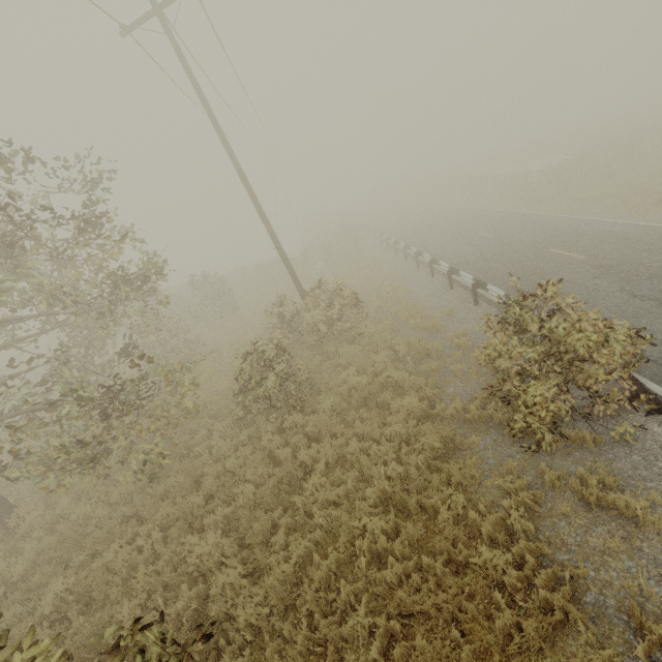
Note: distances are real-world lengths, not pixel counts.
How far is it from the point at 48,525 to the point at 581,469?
12.4 metres

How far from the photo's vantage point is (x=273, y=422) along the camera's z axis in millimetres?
9039

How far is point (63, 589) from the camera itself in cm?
656

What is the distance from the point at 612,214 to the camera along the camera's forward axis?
15.4 meters

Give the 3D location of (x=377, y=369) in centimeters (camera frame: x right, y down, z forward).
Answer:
(141, 119, 1015)

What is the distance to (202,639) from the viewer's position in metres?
4.23

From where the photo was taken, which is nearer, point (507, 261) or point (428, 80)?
point (507, 261)

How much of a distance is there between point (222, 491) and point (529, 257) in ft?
45.3

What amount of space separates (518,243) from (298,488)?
46.9 feet

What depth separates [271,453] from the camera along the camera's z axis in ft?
28.7

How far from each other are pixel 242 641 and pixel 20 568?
19.4 ft

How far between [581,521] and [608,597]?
3.08 feet

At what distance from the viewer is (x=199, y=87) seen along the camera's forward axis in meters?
11.0

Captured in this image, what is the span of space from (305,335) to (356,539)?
8.64 metres

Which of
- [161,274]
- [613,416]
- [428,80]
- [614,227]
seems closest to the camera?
[613,416]

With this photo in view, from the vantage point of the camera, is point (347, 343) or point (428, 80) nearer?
point (347, 343)

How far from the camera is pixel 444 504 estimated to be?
5.59 meters

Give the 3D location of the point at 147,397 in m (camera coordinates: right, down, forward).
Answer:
(-4.24, 1.54, 7.64)

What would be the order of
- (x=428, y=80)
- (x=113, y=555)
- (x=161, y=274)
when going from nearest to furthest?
(x=113, y=555)
(x=161, y=274)
(x=428, y=80)

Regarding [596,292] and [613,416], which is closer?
[613,416]
